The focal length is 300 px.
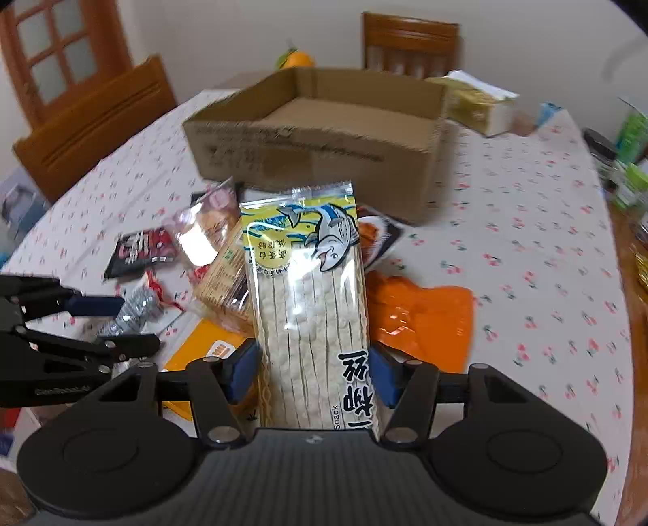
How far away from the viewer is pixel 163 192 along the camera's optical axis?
1.080 feet

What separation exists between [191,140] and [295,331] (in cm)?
25.8

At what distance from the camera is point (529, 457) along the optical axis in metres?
0.040

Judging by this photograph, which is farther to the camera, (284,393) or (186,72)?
(186,72)

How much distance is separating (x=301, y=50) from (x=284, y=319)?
1469 mm

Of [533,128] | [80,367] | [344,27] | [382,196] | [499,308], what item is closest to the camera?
[80,367]

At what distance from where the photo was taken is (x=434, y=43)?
826 mm

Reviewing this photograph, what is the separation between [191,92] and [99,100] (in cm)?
141.4

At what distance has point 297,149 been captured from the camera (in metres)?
0.247

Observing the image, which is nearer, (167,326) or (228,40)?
(167,326)

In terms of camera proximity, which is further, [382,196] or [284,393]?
[382,196]

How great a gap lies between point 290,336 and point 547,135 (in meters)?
0.504

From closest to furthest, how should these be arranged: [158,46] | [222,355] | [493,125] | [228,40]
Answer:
1. [222,355]
2. [493,125]
3. [228,40]
4. [158,46]

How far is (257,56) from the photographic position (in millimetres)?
1218

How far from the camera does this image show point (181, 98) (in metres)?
1.603

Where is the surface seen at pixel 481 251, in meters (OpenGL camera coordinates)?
(0.151, 0.023, -0.240)

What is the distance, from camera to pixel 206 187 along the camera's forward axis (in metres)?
0.324

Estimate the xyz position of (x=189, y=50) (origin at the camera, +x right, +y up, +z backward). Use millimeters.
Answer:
(-727, 1326, -1276)

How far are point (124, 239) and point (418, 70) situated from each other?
1.251 meters

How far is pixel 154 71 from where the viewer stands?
496mm

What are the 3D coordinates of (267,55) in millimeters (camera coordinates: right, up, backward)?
(-229, 1115, -1198)

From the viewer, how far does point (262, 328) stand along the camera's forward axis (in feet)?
0.472
